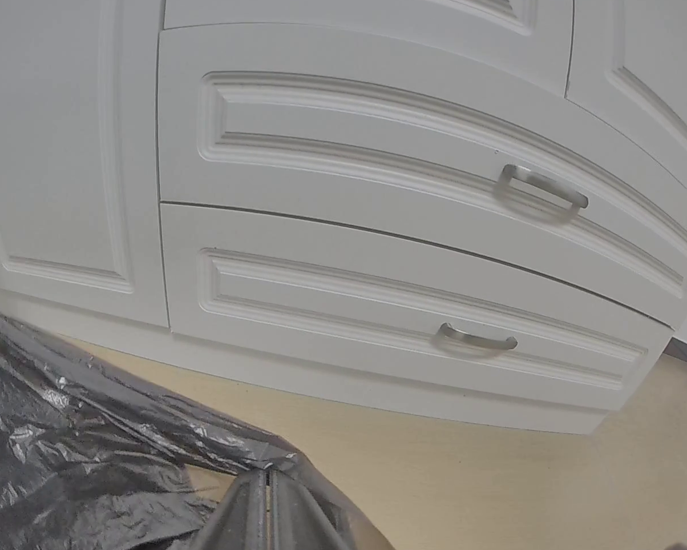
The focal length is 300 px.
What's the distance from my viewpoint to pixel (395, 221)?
approximately 30.8cm
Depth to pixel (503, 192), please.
approximately 29.7cm
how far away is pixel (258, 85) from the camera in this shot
approximately 25.0cm
